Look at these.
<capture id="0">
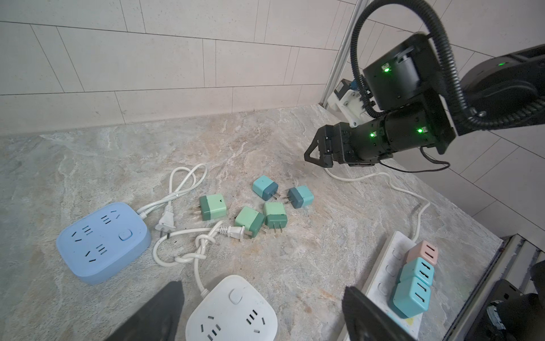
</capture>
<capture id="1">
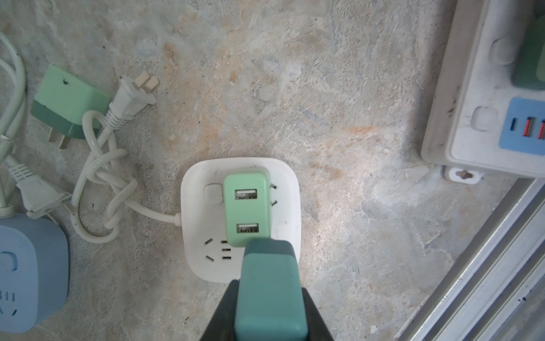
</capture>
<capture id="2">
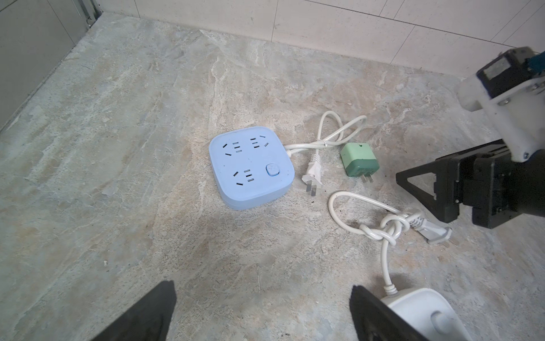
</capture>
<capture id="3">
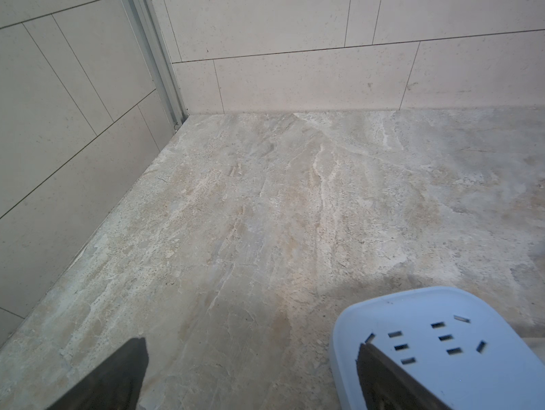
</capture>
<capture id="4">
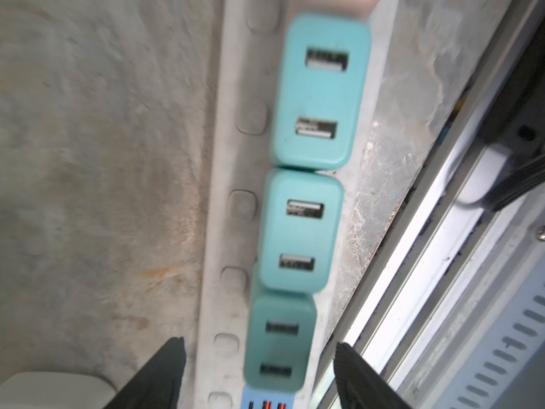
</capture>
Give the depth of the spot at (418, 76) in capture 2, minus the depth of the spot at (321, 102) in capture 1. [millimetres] 313
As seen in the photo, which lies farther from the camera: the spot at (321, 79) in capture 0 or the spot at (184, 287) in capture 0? spot at (321, 79) in capture 0
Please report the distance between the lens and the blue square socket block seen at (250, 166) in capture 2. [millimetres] 236
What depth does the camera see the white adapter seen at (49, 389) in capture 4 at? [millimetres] 154
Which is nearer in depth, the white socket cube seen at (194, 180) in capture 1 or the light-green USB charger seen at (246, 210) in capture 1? light-green USB charger
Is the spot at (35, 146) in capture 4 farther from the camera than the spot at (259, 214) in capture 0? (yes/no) No
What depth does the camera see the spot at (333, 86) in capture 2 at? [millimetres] 403
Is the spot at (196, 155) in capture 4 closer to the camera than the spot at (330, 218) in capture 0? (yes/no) Yes
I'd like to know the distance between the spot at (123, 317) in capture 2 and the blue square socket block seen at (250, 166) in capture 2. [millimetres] 183
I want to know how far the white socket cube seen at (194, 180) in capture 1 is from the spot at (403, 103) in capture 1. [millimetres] 190
